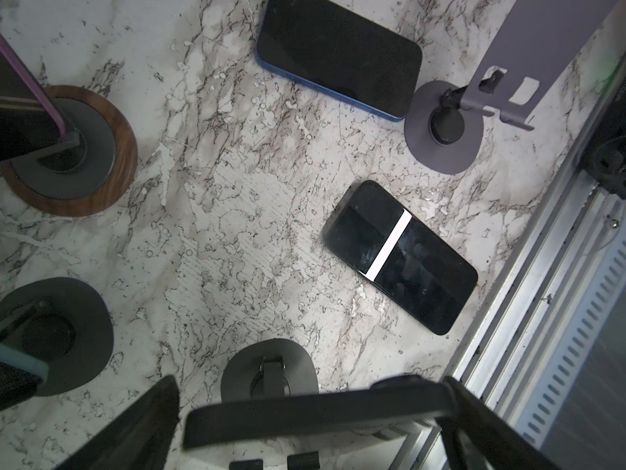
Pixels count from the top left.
**Depth estimate for the point at (247, 100), please. In inches, please.**
8.8 inches.

**Depth estimate for the point at (65, 402), please. In inches, please.**
7.6 inches.

**Depth estimate for the point at (603, 193), please. In inches, please.**
11.7 inches.

**Depth estimate for the point at (132, 99), please. In inches, please.**
8.1 inches.

**Depth estimate for the point at (325, 353), please. In inches, please.**
9.3 inches.

**Depth estimate for the point at (411, 313), please. In inches, please.**
9.7 inches.

**The point at (348, 189) is how far from the camera? In inches, please.**
9.5 inches.

**Distance of the point at (348, 189) relative to the point at (247, 100)? In inches, please.**
4.5 inches.

